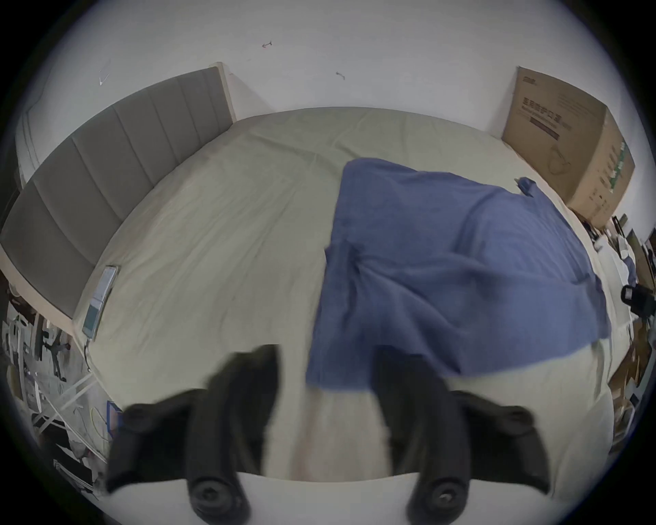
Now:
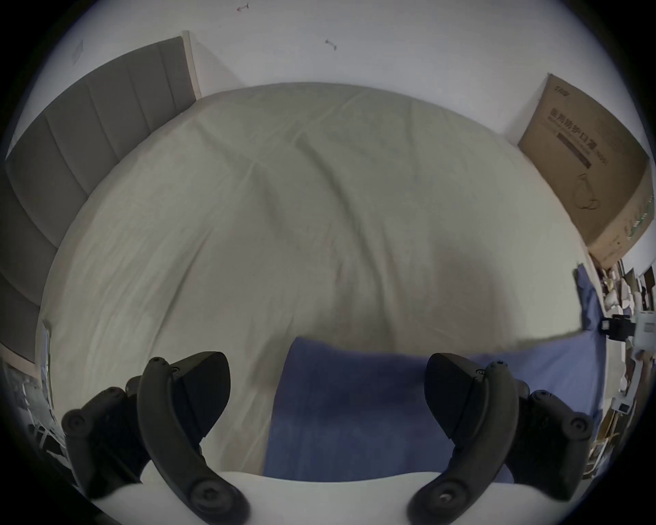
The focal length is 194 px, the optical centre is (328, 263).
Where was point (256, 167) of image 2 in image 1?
[317, 156]
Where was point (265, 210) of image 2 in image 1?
[330, 171]
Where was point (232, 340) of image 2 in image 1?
[326, 209]
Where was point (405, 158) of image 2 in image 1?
[399, 150]
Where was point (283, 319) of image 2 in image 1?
[349, 201]
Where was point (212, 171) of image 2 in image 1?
[289, 158]
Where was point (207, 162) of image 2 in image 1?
[282, 154]
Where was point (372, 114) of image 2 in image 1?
[377, 128]
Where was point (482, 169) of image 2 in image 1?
[453, 153]
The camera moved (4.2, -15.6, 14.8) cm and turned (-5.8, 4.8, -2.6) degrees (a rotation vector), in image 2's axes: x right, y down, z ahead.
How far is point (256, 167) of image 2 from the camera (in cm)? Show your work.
Same point in image 1: (317, 156)
Lens distortion: too large to triangulate
Estimated depth ≈ 20.2 cm
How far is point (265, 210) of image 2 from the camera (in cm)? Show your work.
Same point in image 1: (330, 171)
Lens distortion: too large to triangulate
Estimated depth ≈ 16.8 cm
